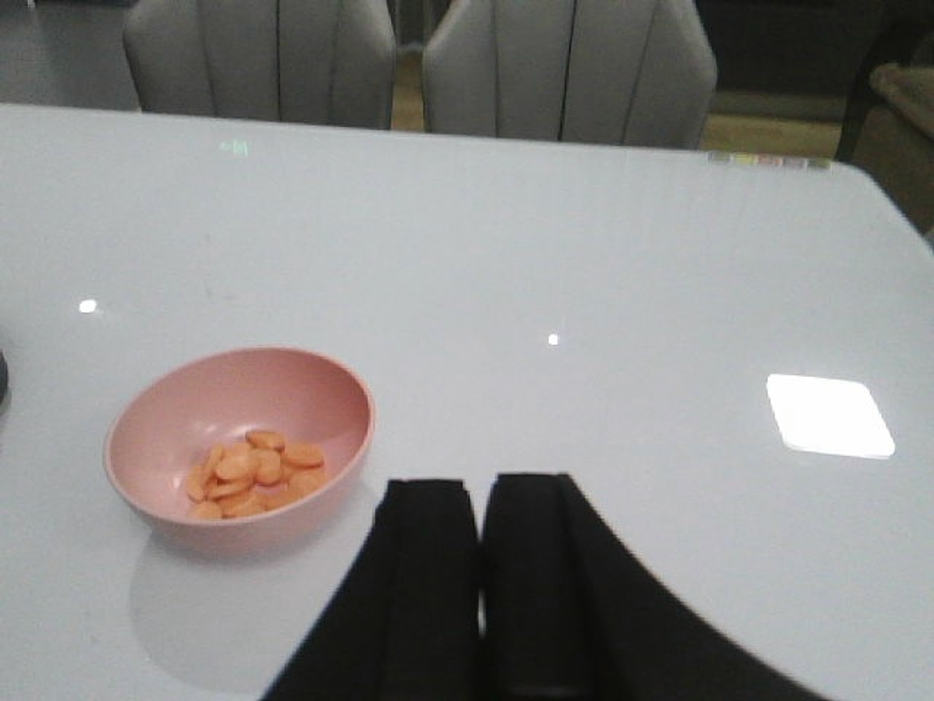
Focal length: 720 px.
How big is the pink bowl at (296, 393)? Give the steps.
Actual size ≈ 13.0 cm
Edges: (159, 530), (329, 360)
Apparent size = √((329 - 159)² + (530 - 360)²) = 240 px
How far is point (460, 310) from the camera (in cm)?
57.2
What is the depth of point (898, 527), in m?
0.41
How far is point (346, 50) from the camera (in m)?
1.26
